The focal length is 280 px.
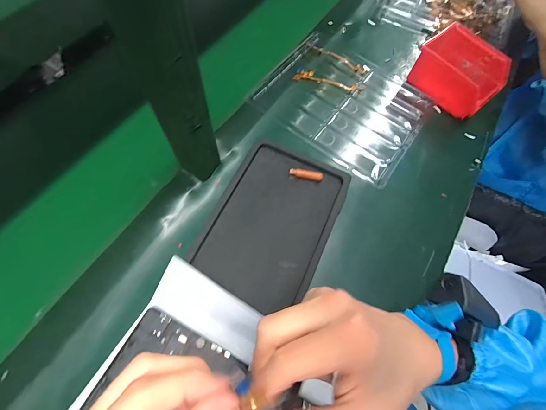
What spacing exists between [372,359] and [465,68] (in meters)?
0.575

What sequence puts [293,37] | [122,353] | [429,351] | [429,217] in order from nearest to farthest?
1. [429,351]
2. [122,353]
3. [429,217]
4. [293,37]

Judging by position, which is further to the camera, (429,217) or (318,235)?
(429,217)

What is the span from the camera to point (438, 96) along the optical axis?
0.505 meters

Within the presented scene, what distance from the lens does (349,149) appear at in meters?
0.459

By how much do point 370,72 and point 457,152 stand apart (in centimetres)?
21.1

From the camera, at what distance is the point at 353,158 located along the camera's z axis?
1.472 ft

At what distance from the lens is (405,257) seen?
395 mm

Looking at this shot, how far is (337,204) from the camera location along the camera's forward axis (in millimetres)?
405

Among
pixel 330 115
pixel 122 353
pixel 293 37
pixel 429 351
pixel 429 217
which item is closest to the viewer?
pixel 429 351

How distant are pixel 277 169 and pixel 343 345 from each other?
29.5 centimetres

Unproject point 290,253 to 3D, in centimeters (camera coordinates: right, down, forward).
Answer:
(2.4, 6.5, 37.2)

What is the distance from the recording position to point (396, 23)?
23.12 inches

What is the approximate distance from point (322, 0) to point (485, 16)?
35.0 cm

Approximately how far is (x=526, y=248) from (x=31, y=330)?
91.1 cm

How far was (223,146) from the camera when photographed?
0.440 meters

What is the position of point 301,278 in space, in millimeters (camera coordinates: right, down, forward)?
(36, 93, 357)

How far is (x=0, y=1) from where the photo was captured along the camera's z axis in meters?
0.578

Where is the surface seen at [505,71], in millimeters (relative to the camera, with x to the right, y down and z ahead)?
(396, -227, 479)

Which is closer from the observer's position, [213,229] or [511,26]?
[213,229]

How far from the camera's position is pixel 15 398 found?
0.992 ft
